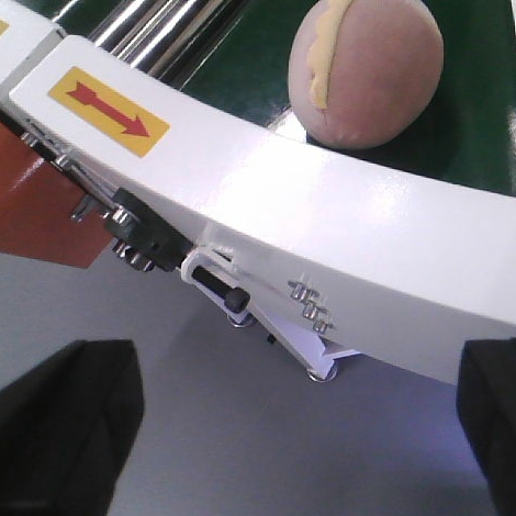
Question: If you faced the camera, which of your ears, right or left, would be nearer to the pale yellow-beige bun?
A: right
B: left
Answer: B

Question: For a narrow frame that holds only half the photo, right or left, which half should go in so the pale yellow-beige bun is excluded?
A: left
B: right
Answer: A

